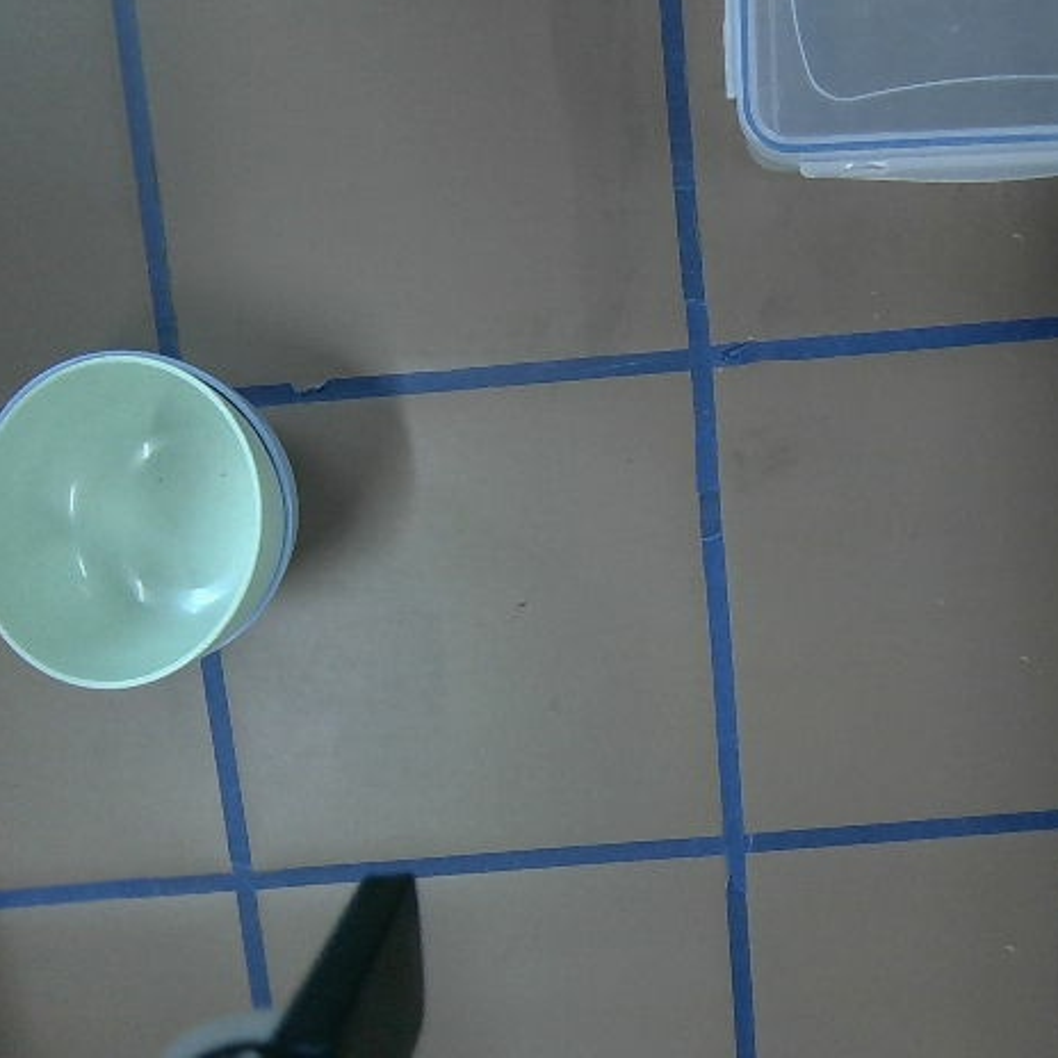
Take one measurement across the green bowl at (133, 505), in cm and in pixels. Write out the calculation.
Physical size: about 13.8 cm
Edges: (132, 354), (132, 685)
Apparent size = 685 - 354 = 331 px
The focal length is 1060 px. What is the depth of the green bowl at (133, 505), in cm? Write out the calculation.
Distance from the camera = focal length * physical size / apparent size = 1060 * 13.8 / 331 = 44.2 cm
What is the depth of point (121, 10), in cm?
46.5
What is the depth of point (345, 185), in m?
0.476
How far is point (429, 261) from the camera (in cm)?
48.0
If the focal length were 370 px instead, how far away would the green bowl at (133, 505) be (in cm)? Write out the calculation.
Distance from the camera = focal length * physical size / apparent size = 370 * 13.8 / 331 = 15.4 cm
